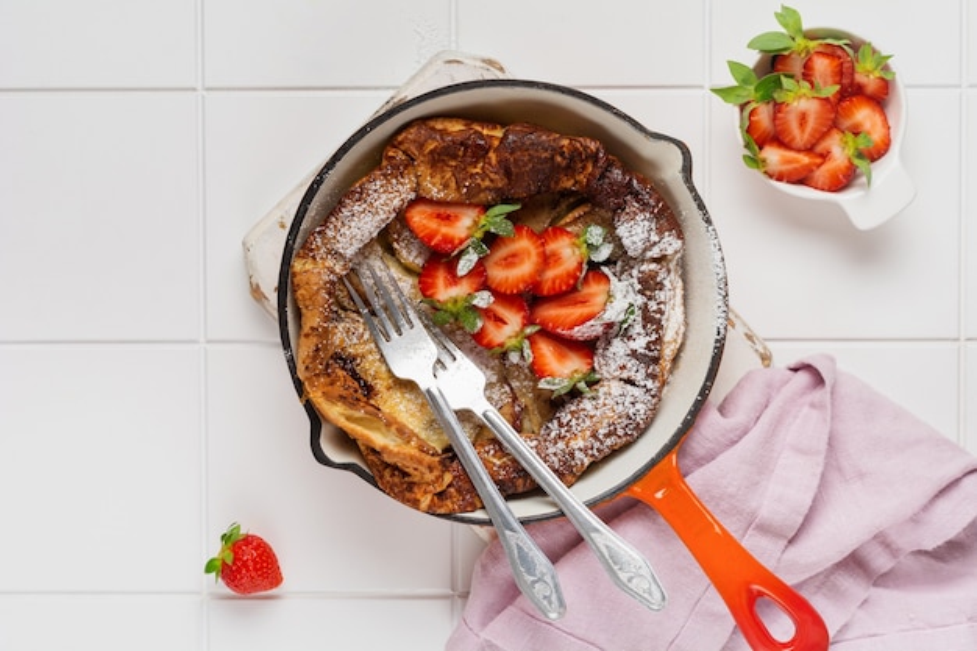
[request] From the image, estimate how long the white ceramic bowl really is. Use cm.
[reply] Somewhere around 10.0 cm.
[request] What's the whole strawberry at pixel (244, 562)'s width? Use cm.
[reply] Approximately 3.0 cm.
[request] Can u tell how long the sliced strawberry at pixel (444, 224) is
Use cm.
[reply] It measures roughly 3.4 cm.
[request] Tell me the width of the sliced strawberry at pixel (444, 224) in the real world. Use cm.
[reply] Best guess: 2.3 cm.
[request] How far from the sliced strawberry at pixel (444, 224) is the white ceramic bowl at pixel (884, 169)? Use cm.
[reply] I'd say 22.1 cm.
